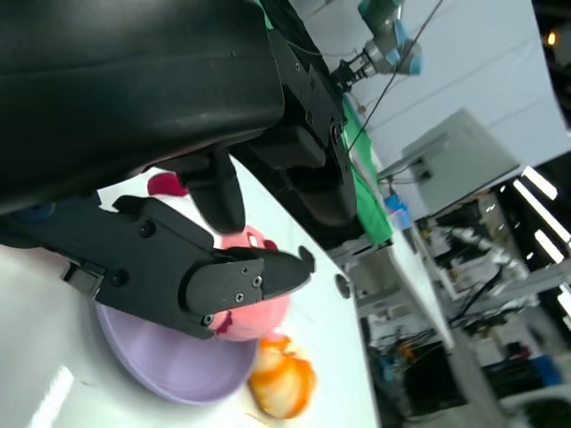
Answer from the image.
<question>Compute the depth of the point at x=388, y=237 in camera coordinates.
[A] 103.1 cm
[B] 66.7 cm</question>
<answer>[A]</answer>
<question>Compute the depth of the point at x=355, y=394 in camera coordinates.
[A] 34.5 cm
[B] 92.6 cm
[C] 56.5 cm</question>
<answer>[C]</answer>
<question>Compute the depth of the point at x=305, y=119 in camera coordinates.
[A] 11.9 cm
[B] 17.3 cm
[C] 25.1 cm</question>
<answer>[A]</answer>
<question>Compute the depth of the point at x=278, y=335 in camera coordinates.
[A] 64.3 cm
[B] 43.1 cm</question>
<answer>[B]</answer>
<question>Compute the depth of the point at x=295, y=382 in camera coordinates.
[A] 36.9 cm
[B] 19.0 cm</question>
<answer>[A]</answer>
<question>Compute the depth of the point at x=262, y=374 in camera coordinates.
[A] 36.1 cm
[B] 163.5 cm
[C] 76.8 cm</question>
<answer>[A]</answer>
